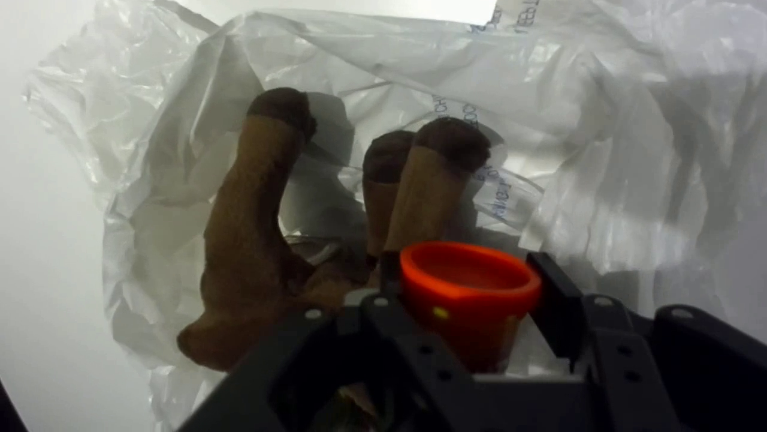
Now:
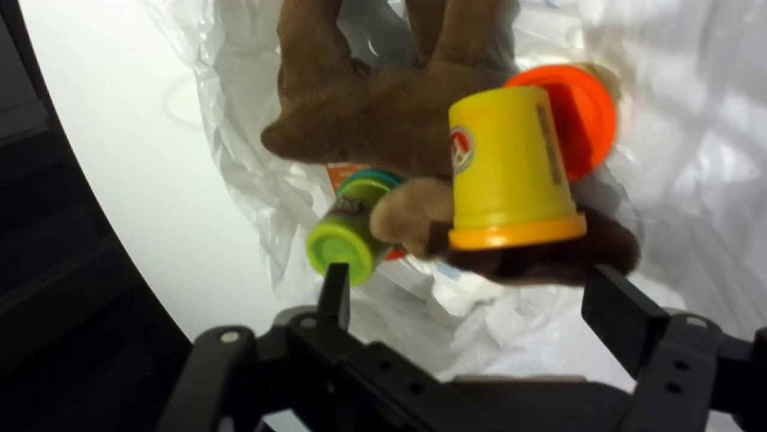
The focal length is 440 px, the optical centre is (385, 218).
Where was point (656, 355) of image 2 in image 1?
on the gripper
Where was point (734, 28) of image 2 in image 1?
[611, 240]
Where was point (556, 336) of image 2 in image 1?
out of view
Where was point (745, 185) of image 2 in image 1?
hidden
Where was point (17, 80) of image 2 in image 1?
out of view
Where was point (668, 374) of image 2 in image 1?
on the gripper
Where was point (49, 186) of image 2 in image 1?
out of view
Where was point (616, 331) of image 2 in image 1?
on the gripper
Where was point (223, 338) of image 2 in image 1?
on the gripper
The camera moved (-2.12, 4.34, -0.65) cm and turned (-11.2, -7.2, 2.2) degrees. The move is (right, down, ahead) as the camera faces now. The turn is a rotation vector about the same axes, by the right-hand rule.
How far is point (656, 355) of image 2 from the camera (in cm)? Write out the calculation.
Match in image 1: it moves with the camera, so can't triangulate
Depth ≈ 9.4 cm
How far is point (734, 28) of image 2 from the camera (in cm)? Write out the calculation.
Match in image 1: (611, 240)
Lens distortion: small
Corrected for the turn = (611, 240) rotated by (11.2, 7.2, -2.2) degrees = (689, 141)
Parallax in y = 141 - 28 = 113 px
Pixels from centre = 141 - 218 = -77 px
Depth = (focal length × move down - pixels from centre × move ahead) / parallax = (440 × 4.34 - (-77) × (-0.65)) / 113 = (1909.6 - 50.05) / 113 = 1859.55 / 113 = 16.5 cm
